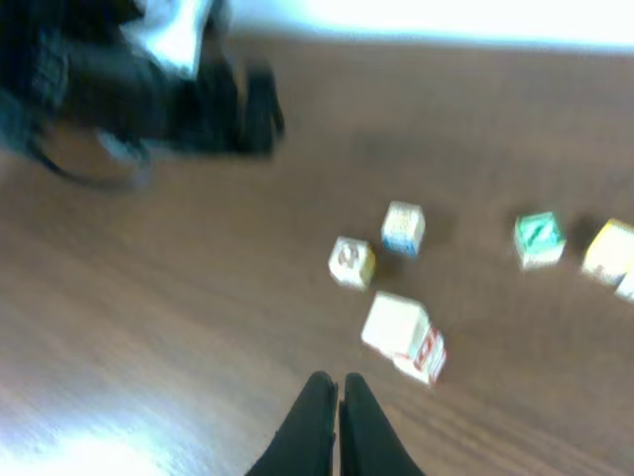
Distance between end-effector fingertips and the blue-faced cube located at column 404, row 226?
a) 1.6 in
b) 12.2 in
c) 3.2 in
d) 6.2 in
b
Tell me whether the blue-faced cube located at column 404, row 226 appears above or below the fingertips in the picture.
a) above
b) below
a
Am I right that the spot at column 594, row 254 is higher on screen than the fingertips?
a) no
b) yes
b
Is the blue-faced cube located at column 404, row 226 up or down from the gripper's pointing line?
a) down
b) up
a
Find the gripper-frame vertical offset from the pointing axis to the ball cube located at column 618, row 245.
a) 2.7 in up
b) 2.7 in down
b
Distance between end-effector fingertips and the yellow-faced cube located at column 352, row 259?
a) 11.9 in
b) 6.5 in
a
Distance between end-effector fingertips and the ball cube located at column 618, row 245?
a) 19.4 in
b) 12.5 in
b
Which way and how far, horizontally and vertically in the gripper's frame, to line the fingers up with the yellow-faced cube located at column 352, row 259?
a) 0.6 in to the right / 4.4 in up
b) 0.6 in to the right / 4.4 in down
b
